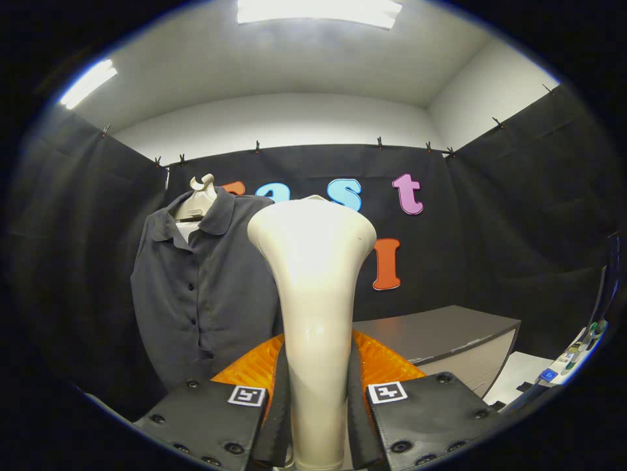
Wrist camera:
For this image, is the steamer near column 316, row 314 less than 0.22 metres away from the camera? Yes
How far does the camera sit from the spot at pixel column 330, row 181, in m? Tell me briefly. Roughly 1.31 metres.
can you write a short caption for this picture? a gripper holds up a pale object in front of a hanging shirt and a black curtain with colorful letters.
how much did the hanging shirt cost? can't tell from the photo
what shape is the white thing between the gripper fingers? it's a long, rounded column that flares out wider at the top.
